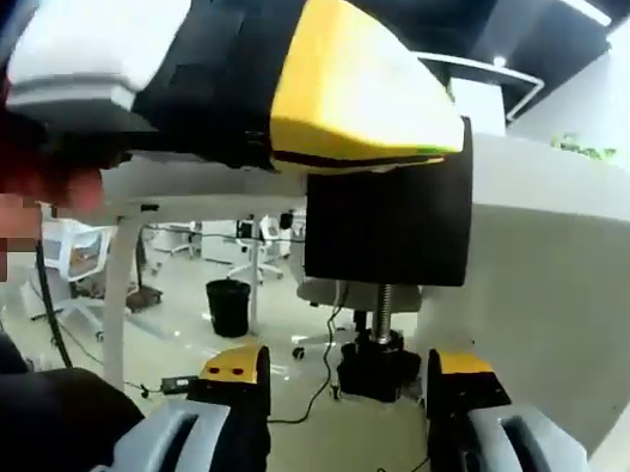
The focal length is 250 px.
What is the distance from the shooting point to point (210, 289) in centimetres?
126.6

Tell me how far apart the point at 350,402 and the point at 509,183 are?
0.975 meters

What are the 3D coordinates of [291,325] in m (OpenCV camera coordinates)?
(-0.153, 0.533, 1.440)

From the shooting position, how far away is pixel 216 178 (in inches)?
3.31

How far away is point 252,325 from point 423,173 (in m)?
1.480

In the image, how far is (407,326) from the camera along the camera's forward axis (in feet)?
4.363

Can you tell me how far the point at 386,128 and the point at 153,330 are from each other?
1556 mm

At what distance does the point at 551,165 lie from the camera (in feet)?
0.178

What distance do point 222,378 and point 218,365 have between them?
11mm

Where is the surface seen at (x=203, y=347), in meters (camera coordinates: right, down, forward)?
(-0.577, 0.555, 1.101)

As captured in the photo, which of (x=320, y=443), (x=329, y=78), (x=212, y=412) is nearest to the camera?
(x=329, y=78)

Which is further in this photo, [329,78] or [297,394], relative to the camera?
[297,394]

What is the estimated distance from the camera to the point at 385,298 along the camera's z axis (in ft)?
0.307

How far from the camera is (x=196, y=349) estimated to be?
3.498 ft

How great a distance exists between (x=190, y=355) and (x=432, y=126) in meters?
1.297

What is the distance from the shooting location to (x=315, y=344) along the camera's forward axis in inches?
48.19

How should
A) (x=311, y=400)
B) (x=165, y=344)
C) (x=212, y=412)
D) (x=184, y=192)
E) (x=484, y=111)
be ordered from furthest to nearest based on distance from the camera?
(x=484, y=111) > (x=165, y=344) > (x=311, y=400) > (x=184, y=192) > (x=212, y=412)

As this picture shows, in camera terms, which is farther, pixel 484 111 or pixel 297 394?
pixel 484 111

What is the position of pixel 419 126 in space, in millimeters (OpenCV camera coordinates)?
(19, -21, 41)

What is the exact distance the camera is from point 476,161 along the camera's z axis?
0.204ft

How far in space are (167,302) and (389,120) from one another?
1.910 m

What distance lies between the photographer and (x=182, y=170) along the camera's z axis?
0.295 ft

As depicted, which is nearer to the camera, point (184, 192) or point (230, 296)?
point (184, 192)
